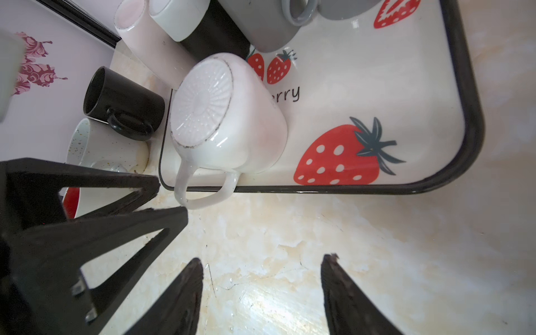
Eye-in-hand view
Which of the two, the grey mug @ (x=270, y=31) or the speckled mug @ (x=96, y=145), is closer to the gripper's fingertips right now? grey mug
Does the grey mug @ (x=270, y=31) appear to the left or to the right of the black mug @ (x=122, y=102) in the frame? right
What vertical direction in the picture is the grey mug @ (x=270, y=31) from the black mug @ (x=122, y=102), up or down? up
